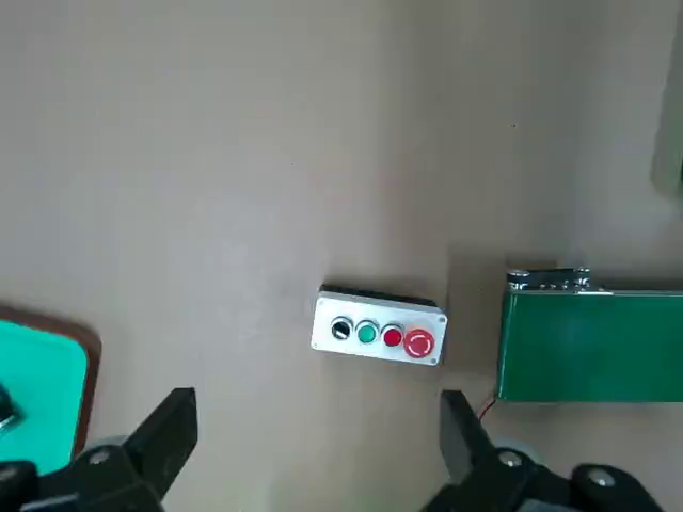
Give the red button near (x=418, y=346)'s coordinates in the camera frame, in meters, with axes x right, y down, z forward.
=> (0.095, 0.106, 0.519)
